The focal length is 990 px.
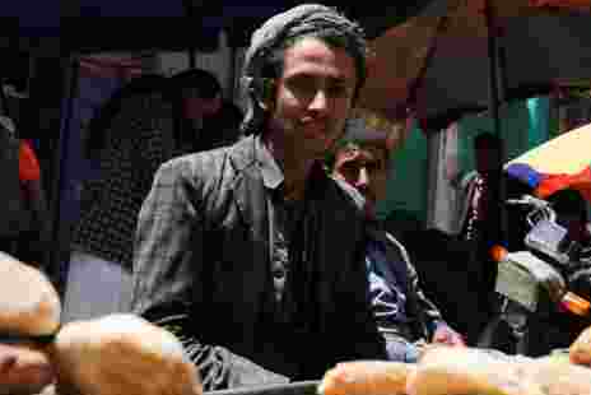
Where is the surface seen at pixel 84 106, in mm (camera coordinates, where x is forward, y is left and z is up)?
(7790, 1616, 701)

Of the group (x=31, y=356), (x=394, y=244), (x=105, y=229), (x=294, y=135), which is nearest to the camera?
(x=31, y=356)

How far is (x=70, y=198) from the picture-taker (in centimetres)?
644

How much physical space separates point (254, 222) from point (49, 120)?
585 centimetres

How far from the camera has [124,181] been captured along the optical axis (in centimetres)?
476

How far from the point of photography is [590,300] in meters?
4.28

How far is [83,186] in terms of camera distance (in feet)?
16.4

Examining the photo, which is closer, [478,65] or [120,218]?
[120,218]

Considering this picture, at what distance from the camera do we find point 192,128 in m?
4.67

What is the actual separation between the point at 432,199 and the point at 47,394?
10943 mm

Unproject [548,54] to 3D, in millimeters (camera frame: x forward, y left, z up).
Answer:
(5858, -1512, 858)

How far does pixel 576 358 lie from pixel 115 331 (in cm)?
100

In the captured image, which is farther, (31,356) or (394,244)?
(394,244)

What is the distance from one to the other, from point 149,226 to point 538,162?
715cm

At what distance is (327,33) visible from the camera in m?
2.42

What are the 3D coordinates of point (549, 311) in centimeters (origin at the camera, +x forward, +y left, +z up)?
(407, -106, -48)

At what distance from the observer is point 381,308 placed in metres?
2.93

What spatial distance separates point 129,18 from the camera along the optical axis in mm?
5196

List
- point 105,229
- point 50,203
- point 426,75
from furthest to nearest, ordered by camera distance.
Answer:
point 50,203
point 426,75
point 105,229

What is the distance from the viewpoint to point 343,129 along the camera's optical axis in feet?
8.50

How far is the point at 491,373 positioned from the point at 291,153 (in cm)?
134

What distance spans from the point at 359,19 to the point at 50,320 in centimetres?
384
